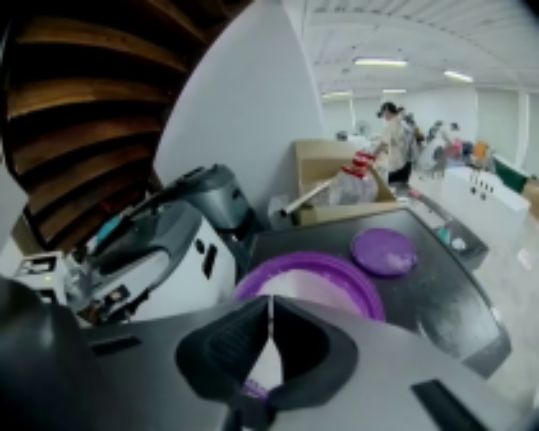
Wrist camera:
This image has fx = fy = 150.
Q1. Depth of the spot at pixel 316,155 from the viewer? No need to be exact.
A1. ~105 centimeters

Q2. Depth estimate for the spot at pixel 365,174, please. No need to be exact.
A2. ~55 centimeters

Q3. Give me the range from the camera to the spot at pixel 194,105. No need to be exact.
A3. ~103 centimeters

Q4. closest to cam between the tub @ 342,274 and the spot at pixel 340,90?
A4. the tub @ 342,274

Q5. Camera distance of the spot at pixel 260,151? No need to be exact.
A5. ~125 centimeters

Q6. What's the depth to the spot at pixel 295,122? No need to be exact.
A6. ~111 centimeters

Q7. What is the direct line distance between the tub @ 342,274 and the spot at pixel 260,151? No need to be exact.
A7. ~127 centimeters

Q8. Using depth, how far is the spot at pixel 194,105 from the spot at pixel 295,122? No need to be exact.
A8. ~85 centimeters

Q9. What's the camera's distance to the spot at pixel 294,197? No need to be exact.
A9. ~145 centimeters

